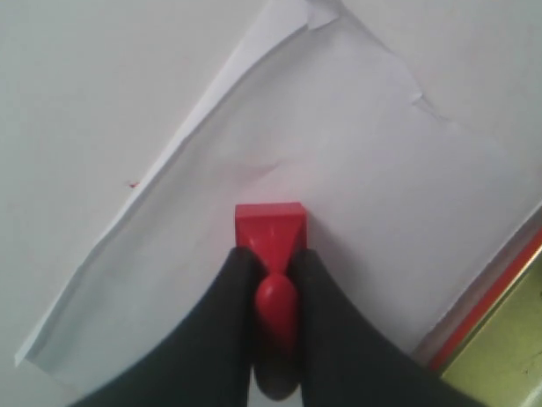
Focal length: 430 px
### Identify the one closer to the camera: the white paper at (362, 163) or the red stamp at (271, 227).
The red stamp

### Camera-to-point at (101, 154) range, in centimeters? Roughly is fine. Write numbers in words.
Fourteen centimetres

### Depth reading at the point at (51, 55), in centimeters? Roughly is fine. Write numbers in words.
Thirteen centimetres

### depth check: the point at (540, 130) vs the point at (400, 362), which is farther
The point at (540, 130)

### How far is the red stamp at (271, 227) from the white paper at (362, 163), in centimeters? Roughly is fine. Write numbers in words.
Four centimetres

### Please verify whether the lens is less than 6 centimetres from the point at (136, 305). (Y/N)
N

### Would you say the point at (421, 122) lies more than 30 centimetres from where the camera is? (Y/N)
N

